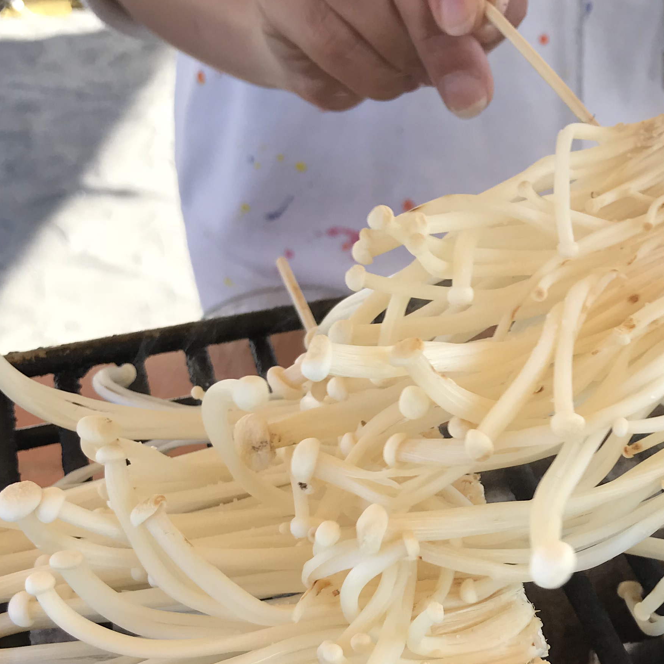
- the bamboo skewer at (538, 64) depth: 12.5 inches
